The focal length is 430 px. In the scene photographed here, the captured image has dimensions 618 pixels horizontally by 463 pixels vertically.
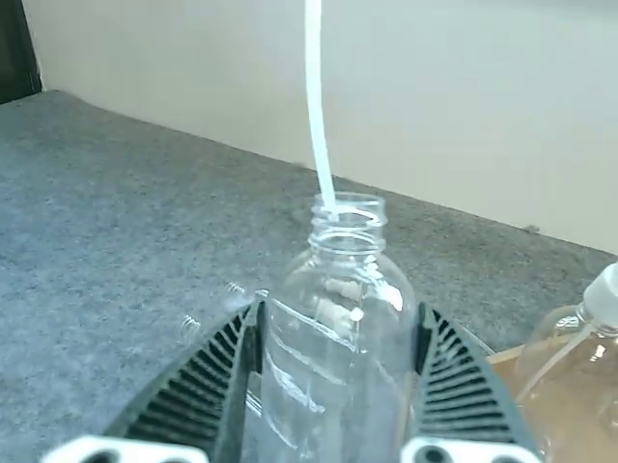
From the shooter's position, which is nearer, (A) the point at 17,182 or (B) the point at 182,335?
(B) the point at 182,335

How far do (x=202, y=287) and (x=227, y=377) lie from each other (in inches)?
9.86

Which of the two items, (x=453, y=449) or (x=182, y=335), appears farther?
(x=182, y=335)

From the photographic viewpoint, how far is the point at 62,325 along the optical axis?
0.296 meters

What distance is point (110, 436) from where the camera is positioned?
75mm

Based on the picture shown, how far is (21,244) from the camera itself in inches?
14.40

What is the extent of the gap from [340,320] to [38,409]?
218mm

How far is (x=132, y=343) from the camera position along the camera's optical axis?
28.7 cm

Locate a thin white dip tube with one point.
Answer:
(316, 96)

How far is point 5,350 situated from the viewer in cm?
27.4

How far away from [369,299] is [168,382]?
54mm

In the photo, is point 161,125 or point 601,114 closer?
point 601,114

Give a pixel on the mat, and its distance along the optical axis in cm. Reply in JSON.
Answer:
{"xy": [217, 231], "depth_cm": 40.4}

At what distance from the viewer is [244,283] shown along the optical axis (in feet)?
1.137

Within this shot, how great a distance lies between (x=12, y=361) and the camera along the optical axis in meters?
0.268

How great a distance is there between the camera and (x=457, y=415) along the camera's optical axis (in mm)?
88

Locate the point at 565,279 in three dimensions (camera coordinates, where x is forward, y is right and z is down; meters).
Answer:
(0.384, 0.215, 0.041)

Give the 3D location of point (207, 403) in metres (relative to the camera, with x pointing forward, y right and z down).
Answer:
(0.090, -0.023, 0.035)

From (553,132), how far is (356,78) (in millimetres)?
198
